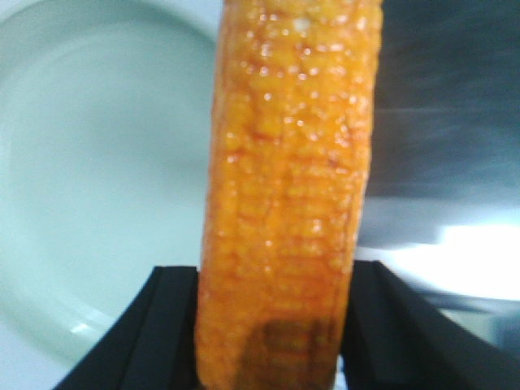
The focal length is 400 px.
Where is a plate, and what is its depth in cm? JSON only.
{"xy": [97, 145], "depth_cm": 21.4}
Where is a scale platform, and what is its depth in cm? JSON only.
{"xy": [455, 97], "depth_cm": 16.7}
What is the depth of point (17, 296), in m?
0.220
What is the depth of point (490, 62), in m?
0.162
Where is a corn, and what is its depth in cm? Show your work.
Pixel: (288, 203)
Edges: (209, 188), (362, 200)
Size in pixels = sqrt((362 - 209)**2 + (200 - 188)**2) = 153 px
True size ~ 3.3 cm
Distance = focal length * true size / size in pixels = 400 * 3.3 / 153 = 8.6 cm
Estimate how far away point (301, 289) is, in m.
0.083
